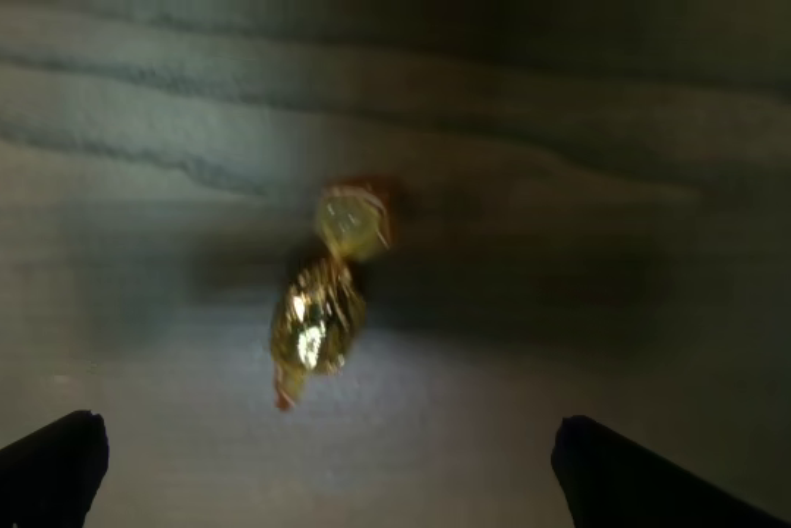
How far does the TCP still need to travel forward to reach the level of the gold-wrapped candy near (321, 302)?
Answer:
0.020 metres
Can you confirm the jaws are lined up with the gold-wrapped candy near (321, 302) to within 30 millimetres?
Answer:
yes
